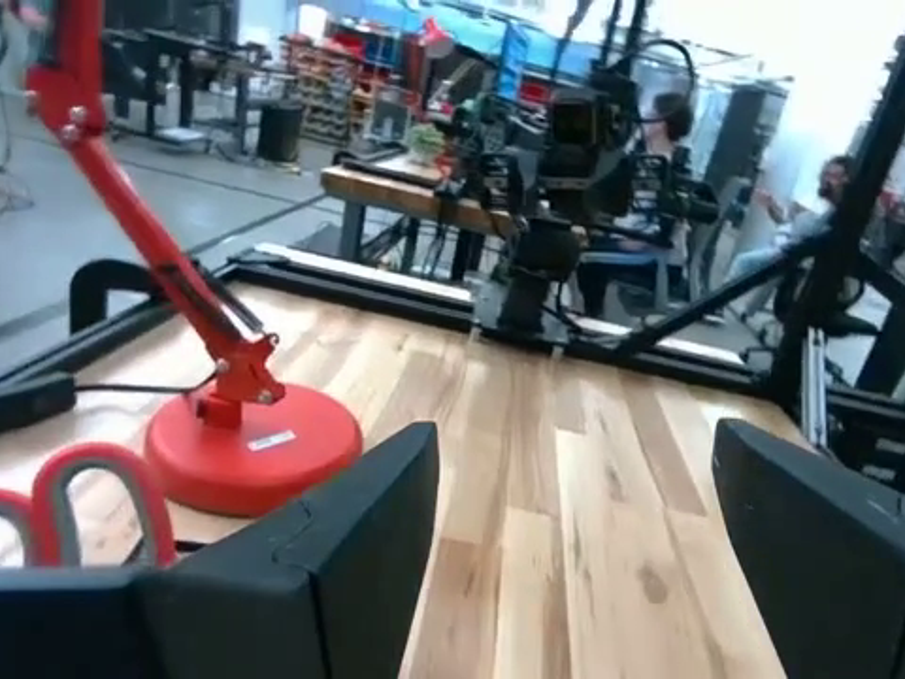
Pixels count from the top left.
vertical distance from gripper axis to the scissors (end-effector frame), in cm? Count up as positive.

-7.2

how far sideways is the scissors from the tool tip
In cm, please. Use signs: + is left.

17.0

